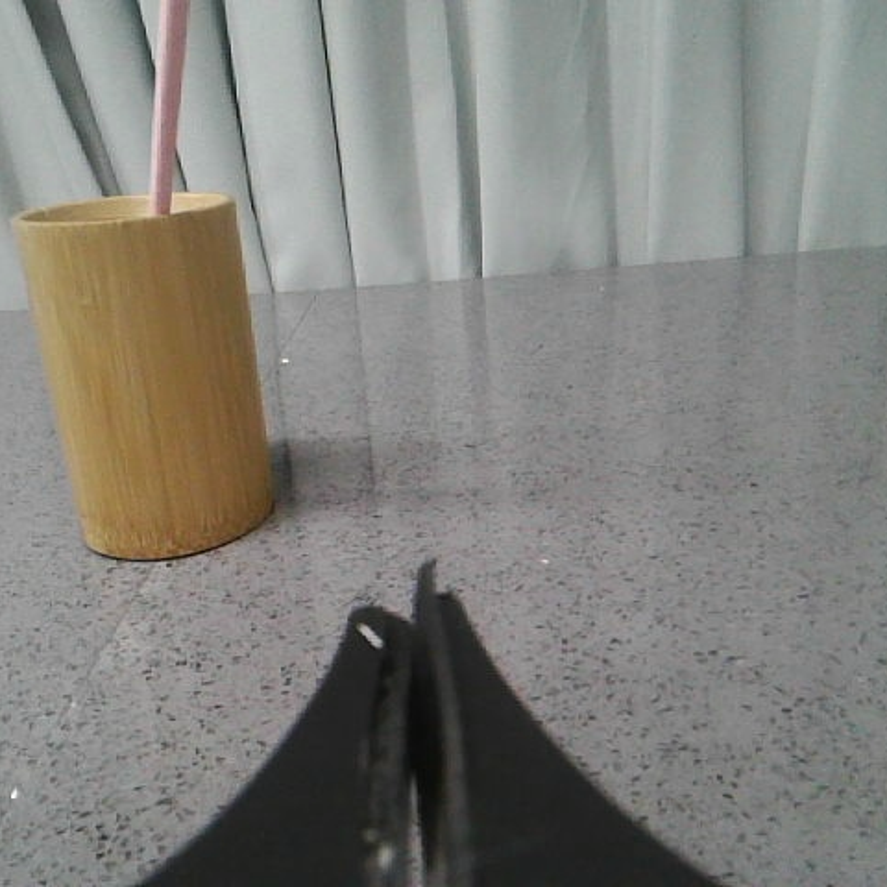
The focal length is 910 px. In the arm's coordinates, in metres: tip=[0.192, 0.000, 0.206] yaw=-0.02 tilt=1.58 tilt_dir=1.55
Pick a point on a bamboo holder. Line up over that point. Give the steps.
Bamboo holder: pixel (152, 376)
Going straight down, the gripper lands: below the image
Gap right in the image: about -0.093 m
Gap up in the image: about 0.214 m
Image right, in the arm's axes = (cos(yaw), sin(yaw)) = (cos(-0.02), sin(-0.02)) = (1.000, -0.020)
Image up, in the arm's axes = (-sin(yaw), cos(yaw)) = (0.020, 1.000)
Move = gap right * image right + gap up * image up = -0.093 * (1.000, -0.020) + 0.214 * (0.020, 1.000) = (-0.089, 0.216) m
Goal = tip + move = (0.192, 0.000) + (-0.089, 0.216) = (0.103, 0.216) m
Length of the move = sqrt((-0.089)^2 + 0.216^2) = 0.234 m
Already lined up (within 0.02 m)? 0.234 >= 0.02, so no
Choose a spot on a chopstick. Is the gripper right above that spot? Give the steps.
Chopstick: pixel (167, 104)
Going straight down, the gripper lands: below the image
Gap right in the image: about -0.067 m
Gap up in the image: about 0.210 m
Image right, in the arm's axes = (cos(yaw), sin(yaw)) = (cos(-0.02), sin(-0.02)) = (1.000, -0.020)
Image up, in the arm's axes = (-sin(yaw), cos(yaw)) = (0.020, 1.000)
Move = gap right * image right + gap up * image up = -0.067 * (1.000, -0.020) + 0.210 * (0.020, 1.000) = (-0.063, 0.211) m
Goal = tip + move = (0.192, 0.000) + (-0.063, 0.211) = (0.129, 0.211) m
Length of the move = sqrt((-0.063)^2 + 0.211^2) = 0.220 m
Lined up (within 0.02 m)? 0.220 >= 0.02, so no
